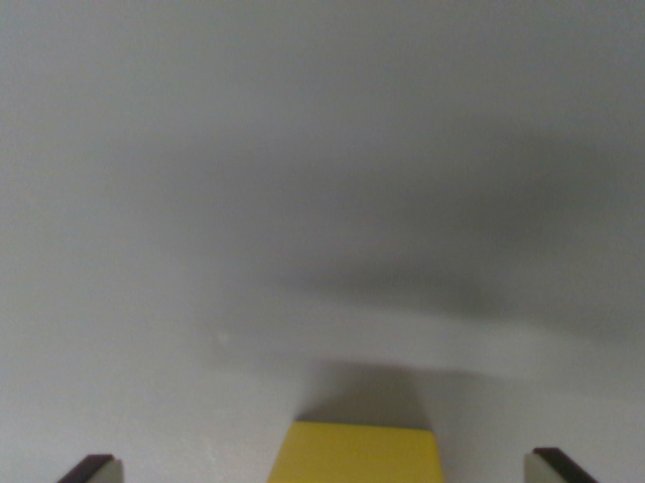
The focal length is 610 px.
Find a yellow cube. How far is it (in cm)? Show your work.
Position in the image: (318, 452)
Endpoints: (279, 452), (437, 452)
Size in the image = 437 - 279 = 158 px
Physical size ≈ 4.4 cm
Distance from the camera = focal length * physical size / size in the image = 610 * 4.4 / 158 = 17.0 cm
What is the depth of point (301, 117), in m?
0.188
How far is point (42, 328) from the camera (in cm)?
20.0
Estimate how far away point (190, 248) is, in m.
0.194
